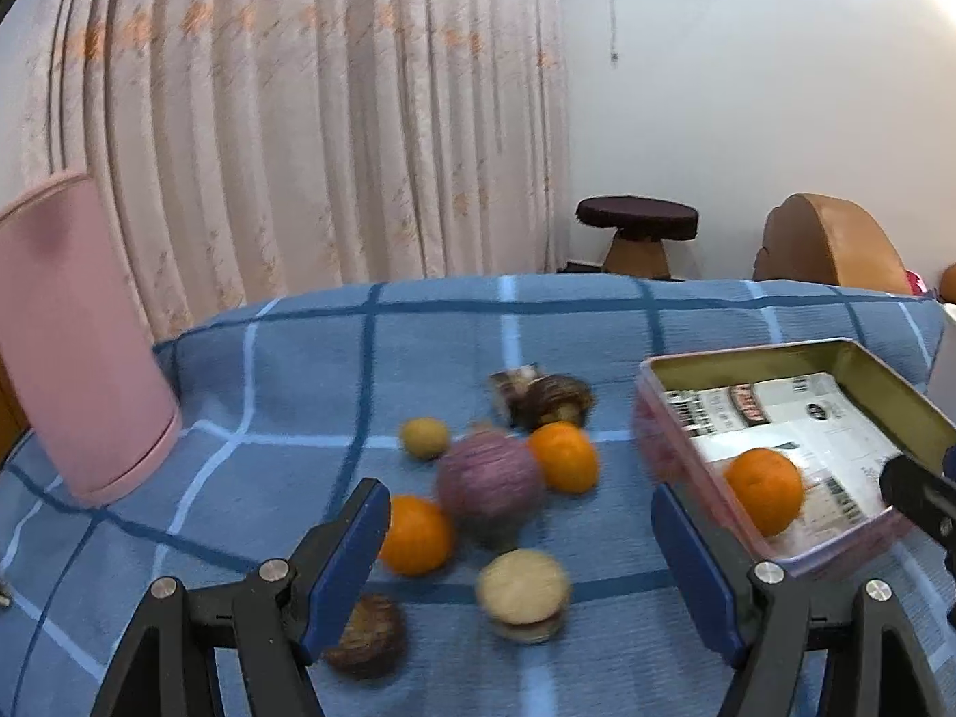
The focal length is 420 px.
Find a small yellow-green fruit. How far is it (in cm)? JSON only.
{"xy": [424, 438], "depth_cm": 23.3}
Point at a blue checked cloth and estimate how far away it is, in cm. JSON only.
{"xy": [299, 391], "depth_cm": 27.7}
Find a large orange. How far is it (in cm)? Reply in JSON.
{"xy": [766, 481], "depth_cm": 16.6}
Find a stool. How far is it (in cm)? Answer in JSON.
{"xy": [644, 222], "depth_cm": 179.9}
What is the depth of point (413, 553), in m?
0.16
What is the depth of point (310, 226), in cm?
100.2
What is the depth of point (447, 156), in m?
1.40
